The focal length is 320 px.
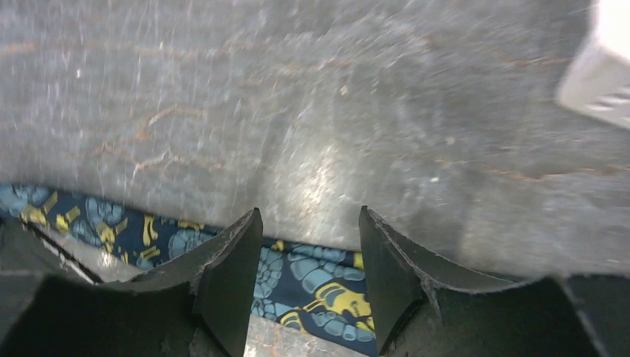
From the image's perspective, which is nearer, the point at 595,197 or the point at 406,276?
the point at 406,276

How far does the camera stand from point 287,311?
21.0 centimetres

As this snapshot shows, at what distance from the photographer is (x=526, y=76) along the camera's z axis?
17.2 cm

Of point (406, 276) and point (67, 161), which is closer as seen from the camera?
point (406, 276)

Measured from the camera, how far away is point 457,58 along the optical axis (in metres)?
0.18

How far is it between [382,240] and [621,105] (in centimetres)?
10.7

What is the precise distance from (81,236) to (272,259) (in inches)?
7.71

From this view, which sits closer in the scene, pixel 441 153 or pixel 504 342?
pixel 504 342

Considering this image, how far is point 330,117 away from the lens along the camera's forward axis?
0.21 meters

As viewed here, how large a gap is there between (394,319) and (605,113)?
139mm

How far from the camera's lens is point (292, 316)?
209mm

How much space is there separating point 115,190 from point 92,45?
14.2 cm

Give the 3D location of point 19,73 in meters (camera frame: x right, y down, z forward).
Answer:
(-0.316, -0.114, 0.343)

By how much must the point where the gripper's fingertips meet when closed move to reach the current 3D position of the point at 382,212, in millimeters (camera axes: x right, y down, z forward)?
(44, 3, 48)

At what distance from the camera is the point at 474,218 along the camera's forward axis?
0.588 ft

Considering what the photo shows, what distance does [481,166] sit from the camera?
179 millimetres

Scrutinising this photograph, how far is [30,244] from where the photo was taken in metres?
0.32

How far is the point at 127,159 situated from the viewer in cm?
27.9

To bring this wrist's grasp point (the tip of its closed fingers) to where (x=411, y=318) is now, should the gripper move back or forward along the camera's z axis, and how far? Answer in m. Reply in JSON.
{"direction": "back", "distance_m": 0.077}

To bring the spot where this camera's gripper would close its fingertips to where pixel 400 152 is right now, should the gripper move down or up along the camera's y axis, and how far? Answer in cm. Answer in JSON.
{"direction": "up", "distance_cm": 3.3}

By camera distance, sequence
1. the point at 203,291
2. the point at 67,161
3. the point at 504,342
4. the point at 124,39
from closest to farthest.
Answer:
the point at 504,342, the point at 203,291, the point at 124,39, the point at 67,161

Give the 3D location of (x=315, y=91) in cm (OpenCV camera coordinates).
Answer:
(0.1, -6.0, 21.7)

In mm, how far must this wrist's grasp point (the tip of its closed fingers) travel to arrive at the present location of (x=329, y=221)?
63

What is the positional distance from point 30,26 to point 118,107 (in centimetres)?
16.6

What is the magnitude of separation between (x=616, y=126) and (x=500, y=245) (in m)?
0.08

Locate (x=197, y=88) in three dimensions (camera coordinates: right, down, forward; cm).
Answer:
(-9.2, -7.2, 25.4)

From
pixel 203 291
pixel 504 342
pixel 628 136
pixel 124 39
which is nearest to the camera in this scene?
pixel 504 342
